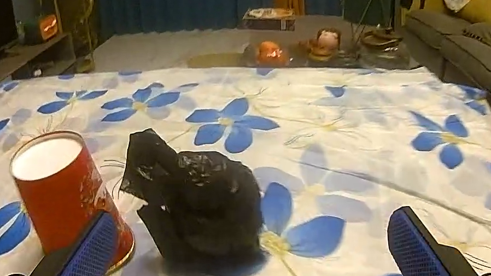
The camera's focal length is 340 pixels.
Operator: If the camera rolled a half turn around its lens axis, which side of the image would the red paper cup be on, right or left?
Options: left | right
Robot: right
Operator: If the red paper cup were shoved to the left across the picture, would it head toward the middle or the edge?
Options: the edge | the middle
Robot: the edge
